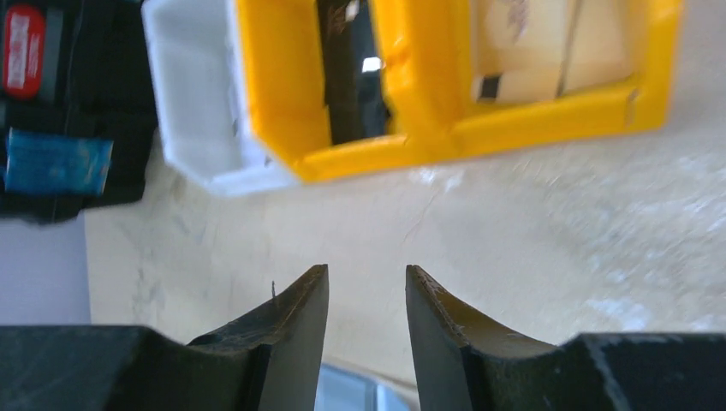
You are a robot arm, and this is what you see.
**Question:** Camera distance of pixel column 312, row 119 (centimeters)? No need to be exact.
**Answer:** about 31 centimeters

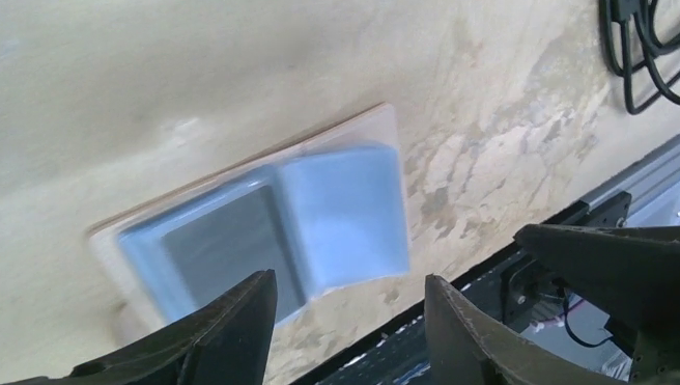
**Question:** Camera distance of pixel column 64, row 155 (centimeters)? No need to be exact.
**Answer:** about 17 centimeters

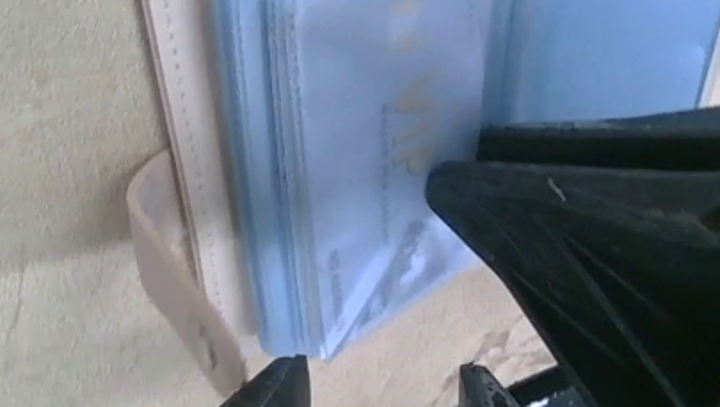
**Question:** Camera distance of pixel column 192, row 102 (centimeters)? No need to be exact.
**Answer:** about 15 centimeters

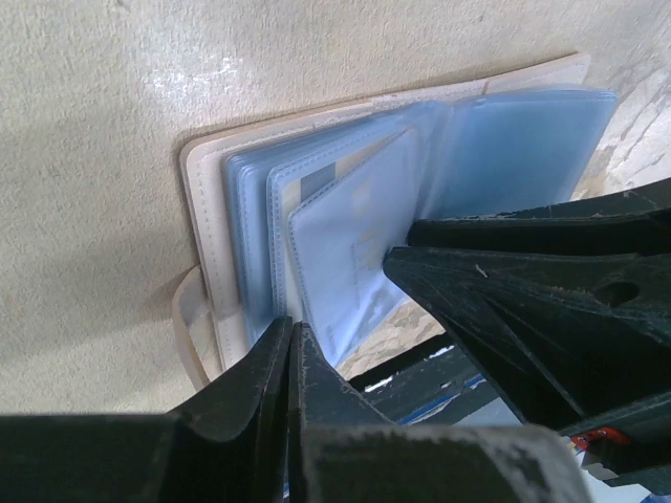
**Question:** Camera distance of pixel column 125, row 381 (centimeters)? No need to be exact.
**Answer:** about 15 centimeters

